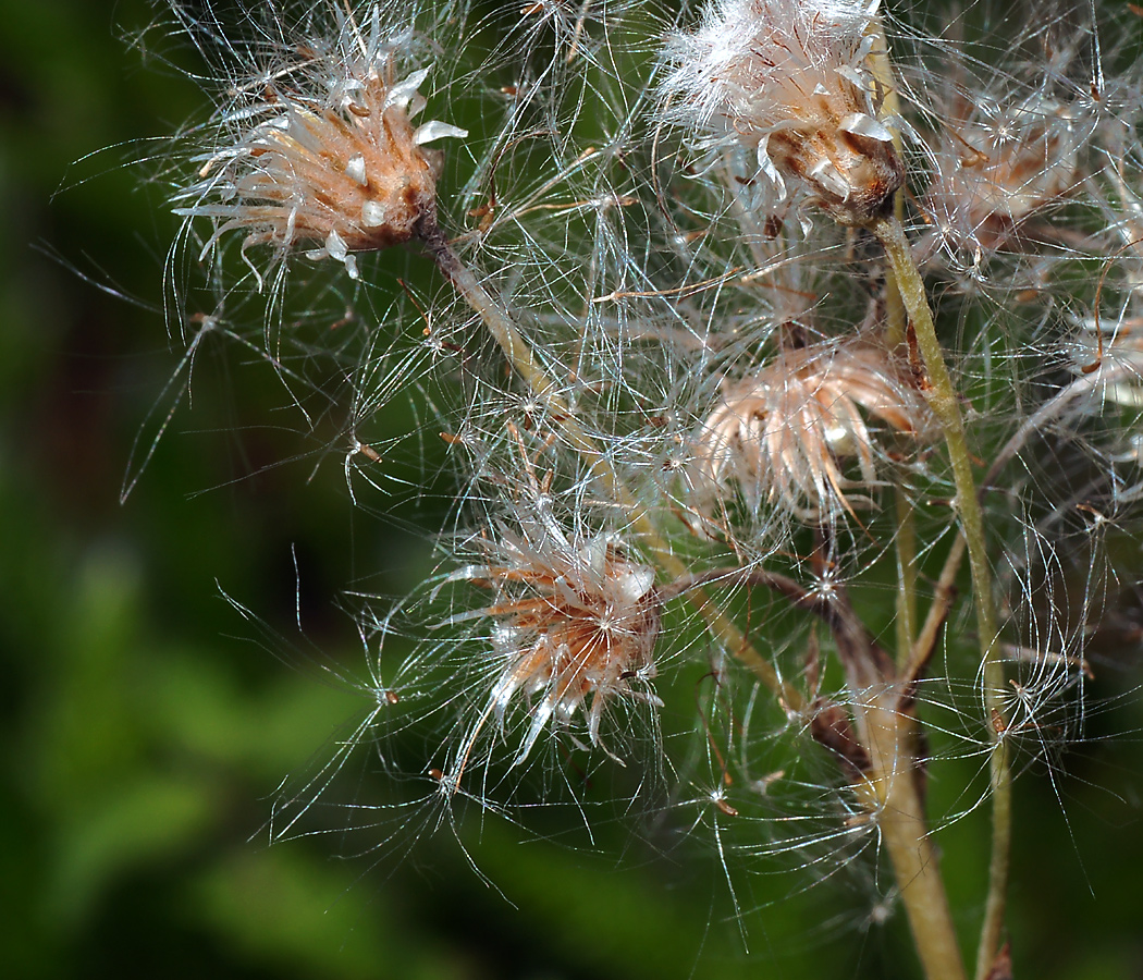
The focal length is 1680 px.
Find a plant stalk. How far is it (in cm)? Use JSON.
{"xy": [600, 461], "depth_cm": 5.7}
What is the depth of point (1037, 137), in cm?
6.1
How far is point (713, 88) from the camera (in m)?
0.05
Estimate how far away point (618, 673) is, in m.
0.06
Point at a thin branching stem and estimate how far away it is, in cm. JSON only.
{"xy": [979, 572], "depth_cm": 5.5}
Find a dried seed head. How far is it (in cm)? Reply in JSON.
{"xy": [566, 625], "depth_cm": 5.6}
